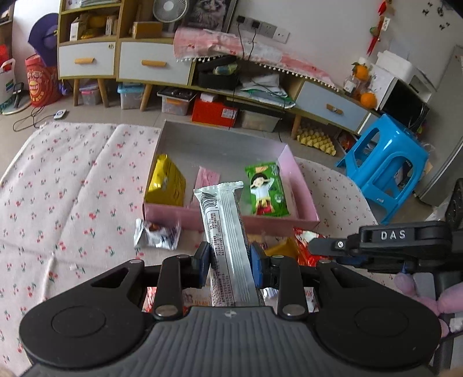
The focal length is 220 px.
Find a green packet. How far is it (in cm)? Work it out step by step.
Location: (267, 194)
Opposite edges: (250, 194), (282, 187)
Size in the image = sqrt((282 - 250)**2 + (194 - 187)**2) = 33 px
Physical size ~ 4.8 cm
Distance = focal length * physical size / size in the image = 220 * 4.8 / 33 = 32.0 cm
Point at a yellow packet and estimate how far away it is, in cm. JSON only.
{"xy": [167, 184], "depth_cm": 26.2}
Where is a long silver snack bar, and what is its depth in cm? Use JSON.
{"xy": [232, 282], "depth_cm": 12.4}
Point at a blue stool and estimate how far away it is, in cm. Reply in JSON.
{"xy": [373, 170], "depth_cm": 82.2}
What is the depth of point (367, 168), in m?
0.843
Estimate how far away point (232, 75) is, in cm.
88.5
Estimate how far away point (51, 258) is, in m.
0.191
